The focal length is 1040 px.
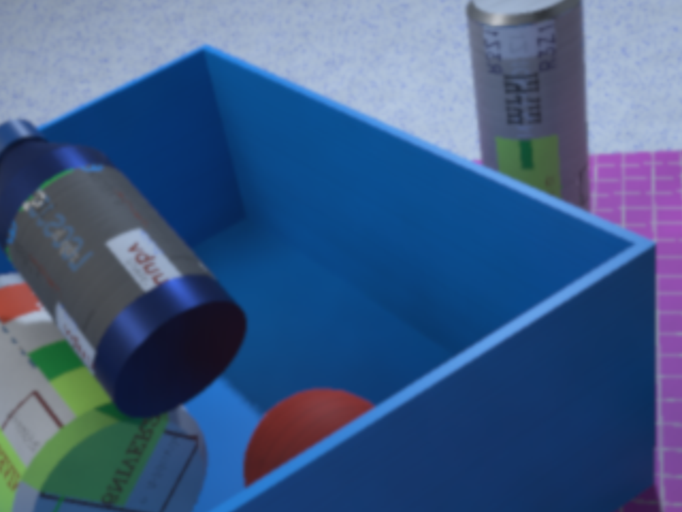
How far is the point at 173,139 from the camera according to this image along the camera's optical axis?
0.599 m

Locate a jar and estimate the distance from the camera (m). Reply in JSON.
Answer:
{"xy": [56, 438], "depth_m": 0.385}

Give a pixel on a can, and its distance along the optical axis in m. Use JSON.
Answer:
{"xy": [531, 84], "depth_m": 0.532}

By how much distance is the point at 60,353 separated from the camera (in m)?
0.424

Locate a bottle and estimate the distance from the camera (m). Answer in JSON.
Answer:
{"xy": [109, 272], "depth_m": 0.374}

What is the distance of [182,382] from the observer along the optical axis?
0.396 m

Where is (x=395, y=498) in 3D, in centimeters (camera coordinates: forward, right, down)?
(35.5, 1.7, 8.0)

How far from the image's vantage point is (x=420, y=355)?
530 mm

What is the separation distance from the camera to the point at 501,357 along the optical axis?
14.10 inches

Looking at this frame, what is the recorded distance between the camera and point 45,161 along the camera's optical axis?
1.334ft

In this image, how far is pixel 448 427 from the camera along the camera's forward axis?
357 millimetres

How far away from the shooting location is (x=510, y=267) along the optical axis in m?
0.452
